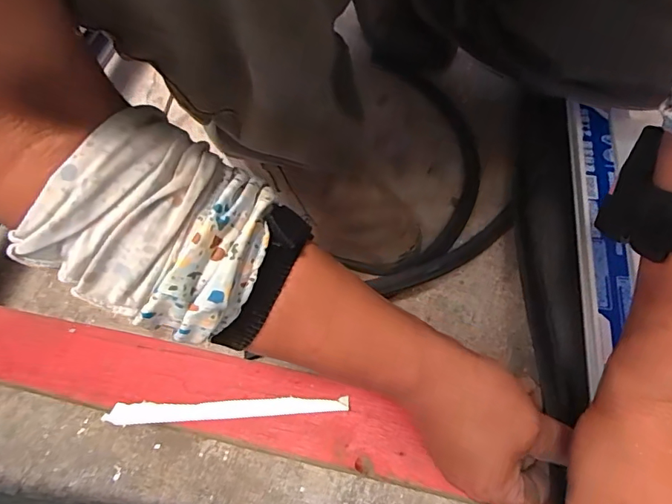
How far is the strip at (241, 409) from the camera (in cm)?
35.6
